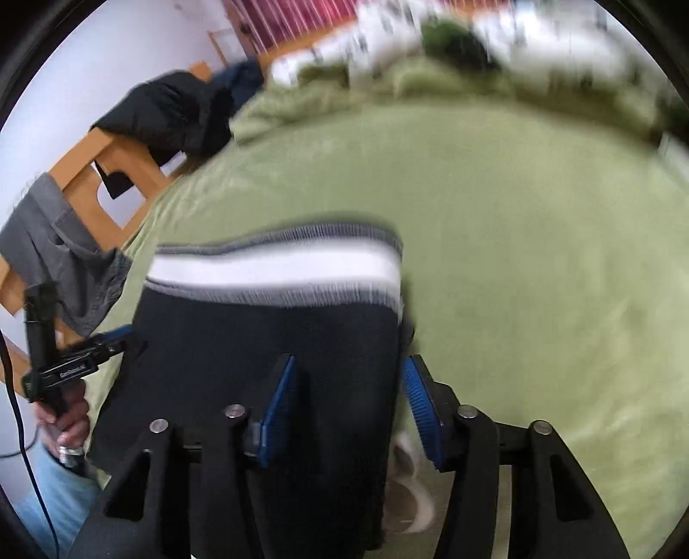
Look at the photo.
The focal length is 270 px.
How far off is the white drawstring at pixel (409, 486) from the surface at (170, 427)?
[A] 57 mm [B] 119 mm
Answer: B
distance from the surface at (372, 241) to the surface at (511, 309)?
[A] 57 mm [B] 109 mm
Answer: B
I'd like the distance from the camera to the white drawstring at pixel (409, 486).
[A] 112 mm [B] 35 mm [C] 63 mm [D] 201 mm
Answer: A
